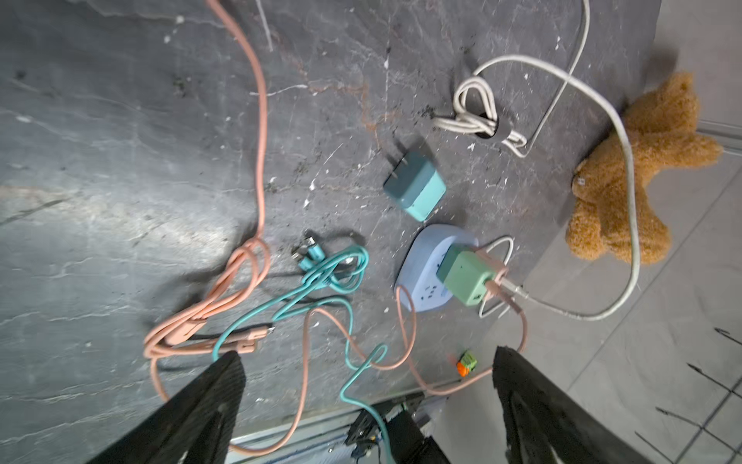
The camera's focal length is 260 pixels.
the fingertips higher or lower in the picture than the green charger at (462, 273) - lower
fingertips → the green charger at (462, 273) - 18.9 cm
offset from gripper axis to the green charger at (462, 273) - right by 9.3 cm, then down by 7.3 cm
